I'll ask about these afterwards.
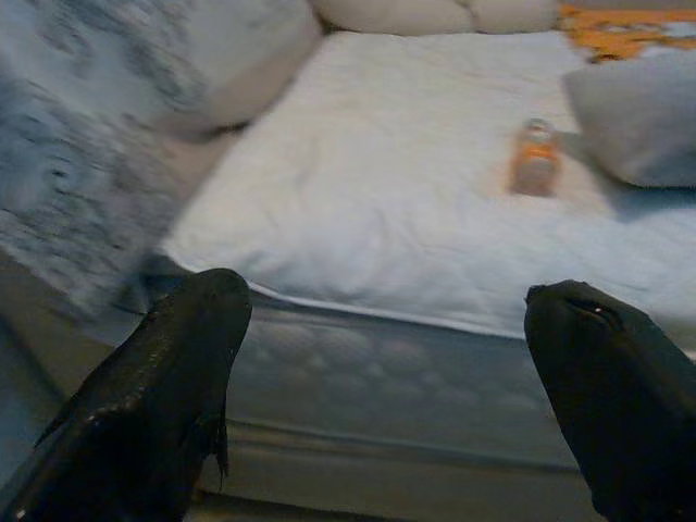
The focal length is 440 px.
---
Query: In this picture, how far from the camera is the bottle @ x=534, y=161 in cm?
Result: Close to 54.5 cm.
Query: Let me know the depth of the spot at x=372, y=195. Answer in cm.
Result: Estimated at 57.4 cm.
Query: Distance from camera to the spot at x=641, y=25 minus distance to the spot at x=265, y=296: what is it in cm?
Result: It's 73.1 cm farther away.
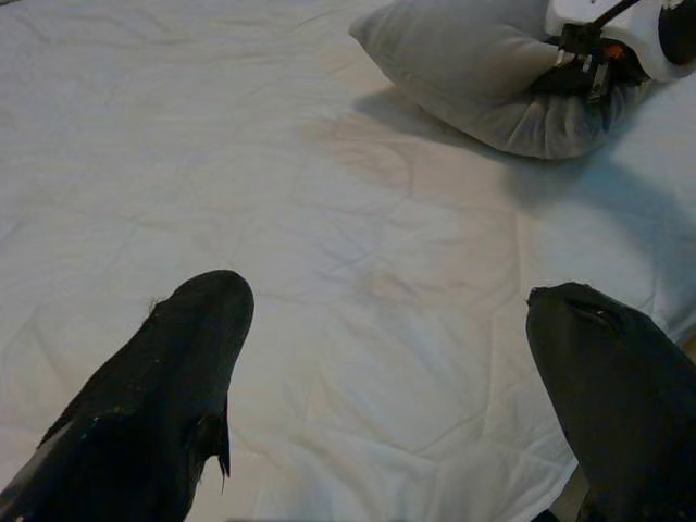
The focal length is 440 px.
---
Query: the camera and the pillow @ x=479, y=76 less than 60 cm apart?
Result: Yep
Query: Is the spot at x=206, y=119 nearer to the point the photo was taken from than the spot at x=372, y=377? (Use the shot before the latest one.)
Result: Nope
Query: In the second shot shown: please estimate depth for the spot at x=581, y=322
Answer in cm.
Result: The depth is 8.1 cm.
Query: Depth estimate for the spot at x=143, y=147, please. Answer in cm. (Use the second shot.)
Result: Approximately 49.4 cm.
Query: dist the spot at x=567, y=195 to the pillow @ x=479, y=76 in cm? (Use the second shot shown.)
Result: Around 12.8 cm, point to point.
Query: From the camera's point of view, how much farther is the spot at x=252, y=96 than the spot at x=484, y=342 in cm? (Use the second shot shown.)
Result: Roughly 22.3 cm.
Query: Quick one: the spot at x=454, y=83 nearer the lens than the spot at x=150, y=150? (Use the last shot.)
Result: Yep
